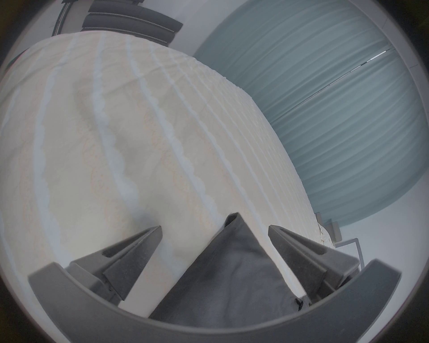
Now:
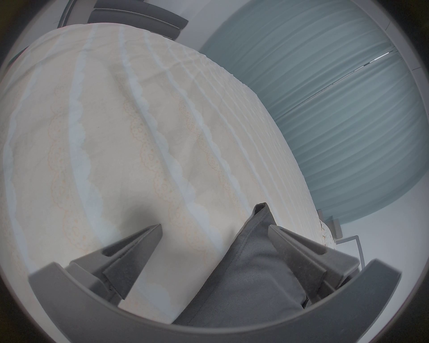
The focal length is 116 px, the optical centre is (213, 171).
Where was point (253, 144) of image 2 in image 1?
[241, 153]
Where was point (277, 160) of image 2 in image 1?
[271, 167]
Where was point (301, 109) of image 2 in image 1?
[298, 111]
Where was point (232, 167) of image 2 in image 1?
[207, 184]
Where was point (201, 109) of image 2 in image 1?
[174, 118]
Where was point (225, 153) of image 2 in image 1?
[200, 168]
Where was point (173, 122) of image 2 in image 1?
[133, 138]
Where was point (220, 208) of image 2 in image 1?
[186, 237]
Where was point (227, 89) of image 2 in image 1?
[215, 93]
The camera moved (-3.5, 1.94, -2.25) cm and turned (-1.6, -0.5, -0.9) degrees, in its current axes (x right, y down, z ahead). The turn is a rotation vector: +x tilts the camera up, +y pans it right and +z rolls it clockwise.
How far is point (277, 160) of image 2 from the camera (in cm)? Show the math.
In image 1: (271, 167)
Lens distortion: too large to triangulate
Depth ≈ 39.5 cm
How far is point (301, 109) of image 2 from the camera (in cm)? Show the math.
In image 1: (298, 111)
Lens distortion: too large to triangulate
Depth ≈ 97.9 cm
